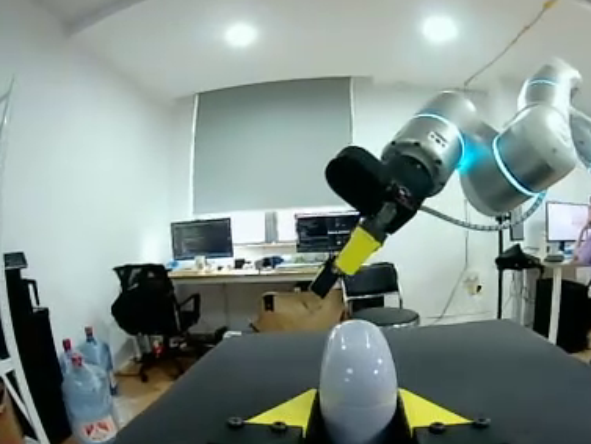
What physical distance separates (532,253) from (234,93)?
10.274 ft

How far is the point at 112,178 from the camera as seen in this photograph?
2.37 meters

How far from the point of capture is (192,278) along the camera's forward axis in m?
2.49

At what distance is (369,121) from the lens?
2.97 m

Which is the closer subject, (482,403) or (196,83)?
(482,403)

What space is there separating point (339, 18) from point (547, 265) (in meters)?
2.32

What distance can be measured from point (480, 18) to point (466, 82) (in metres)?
1.12

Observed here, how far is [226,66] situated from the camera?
8.897 ft

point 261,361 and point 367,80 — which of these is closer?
point 261,361

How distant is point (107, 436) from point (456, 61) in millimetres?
3620

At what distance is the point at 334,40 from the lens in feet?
7.67

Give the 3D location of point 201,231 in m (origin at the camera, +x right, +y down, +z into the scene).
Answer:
(-0.857, 0.067, 2.925)

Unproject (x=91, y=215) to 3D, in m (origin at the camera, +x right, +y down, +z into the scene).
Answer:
(-1.525, -0.101, 2.123)

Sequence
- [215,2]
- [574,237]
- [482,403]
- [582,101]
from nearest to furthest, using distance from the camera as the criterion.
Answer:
[482,403] < [215,2] < [574,237] < [582,101]

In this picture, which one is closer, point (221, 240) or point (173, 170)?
point (221, 240)

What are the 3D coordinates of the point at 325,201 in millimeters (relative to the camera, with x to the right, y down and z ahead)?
(264, -183, 2956)

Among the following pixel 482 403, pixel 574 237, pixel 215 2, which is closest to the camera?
pixel 482 403

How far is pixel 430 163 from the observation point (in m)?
0.38

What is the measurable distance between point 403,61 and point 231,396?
293.9 cm

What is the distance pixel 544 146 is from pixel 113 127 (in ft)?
9.30

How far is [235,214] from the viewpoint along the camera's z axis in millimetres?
3085

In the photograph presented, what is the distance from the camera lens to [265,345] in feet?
2.13

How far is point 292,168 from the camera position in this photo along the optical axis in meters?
3.02
